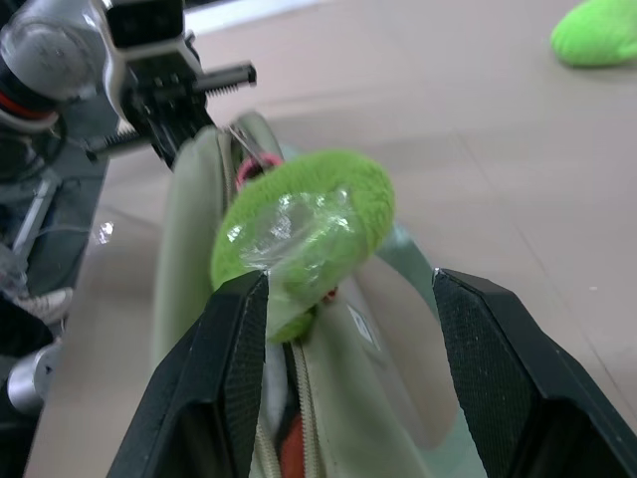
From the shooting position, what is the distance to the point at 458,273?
0.097 metres

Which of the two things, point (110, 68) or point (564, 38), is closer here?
point (110, 68)

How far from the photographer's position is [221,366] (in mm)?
64

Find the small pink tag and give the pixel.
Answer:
(245, 171)

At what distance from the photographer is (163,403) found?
61mm

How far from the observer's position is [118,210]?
1.333ft

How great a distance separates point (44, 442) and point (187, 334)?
289 mm

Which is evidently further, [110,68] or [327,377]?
[110,68]

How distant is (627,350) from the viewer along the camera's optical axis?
235mm

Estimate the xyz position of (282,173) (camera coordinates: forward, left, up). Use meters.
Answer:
(0.126, 0.010, 0.021)

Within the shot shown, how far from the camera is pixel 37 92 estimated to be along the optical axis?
0.293m

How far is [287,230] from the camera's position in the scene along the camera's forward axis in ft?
0.390

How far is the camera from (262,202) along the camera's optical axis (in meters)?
0.125

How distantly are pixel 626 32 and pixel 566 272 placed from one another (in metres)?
0.294

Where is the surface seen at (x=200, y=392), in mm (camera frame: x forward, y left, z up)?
(61, 18, -24)

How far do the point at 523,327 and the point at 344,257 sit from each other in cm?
5.1

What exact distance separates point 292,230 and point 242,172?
4.9cm
